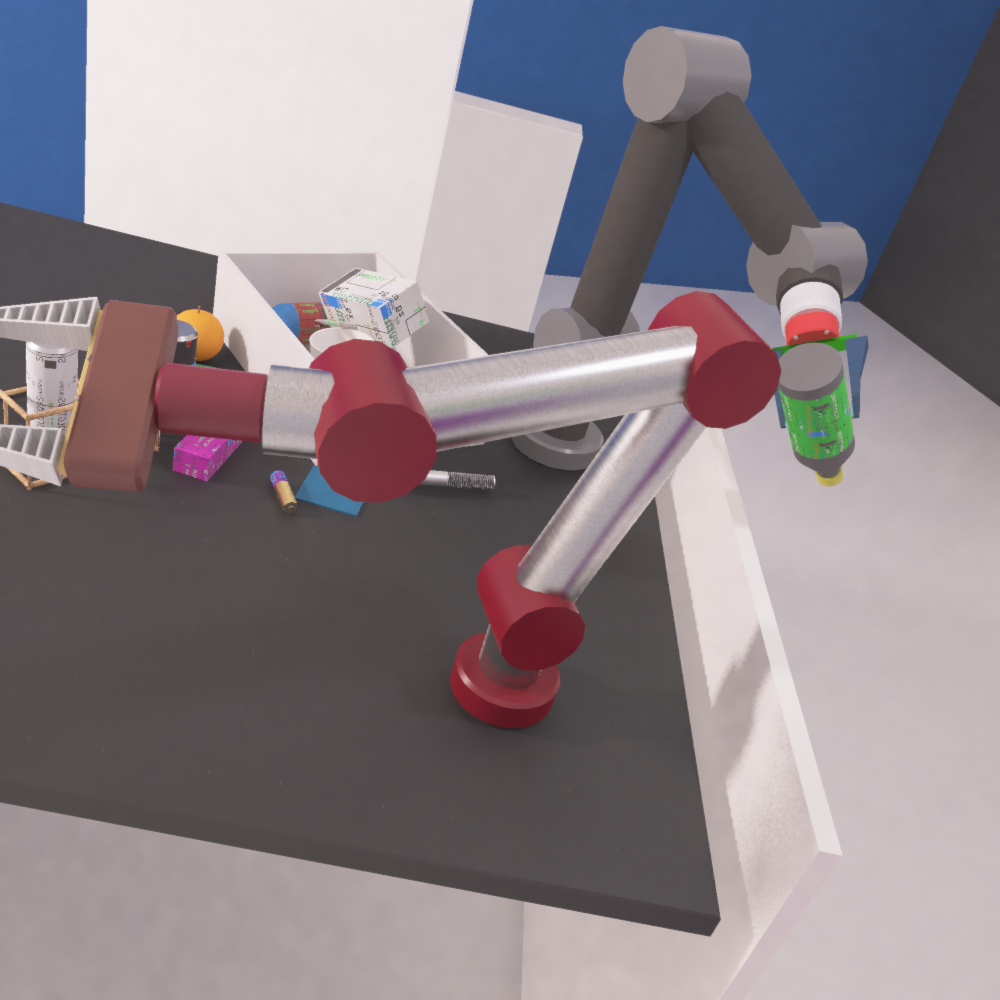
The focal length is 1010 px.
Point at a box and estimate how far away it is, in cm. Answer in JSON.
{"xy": [376, 305], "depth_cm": 134.9}
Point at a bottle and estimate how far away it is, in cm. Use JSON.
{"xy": [817, 409], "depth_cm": 103.3}
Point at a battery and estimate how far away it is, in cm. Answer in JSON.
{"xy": [284, 492], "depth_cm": 119.0}
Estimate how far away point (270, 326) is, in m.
1.339
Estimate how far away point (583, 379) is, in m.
0.761
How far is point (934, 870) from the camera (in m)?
2.159
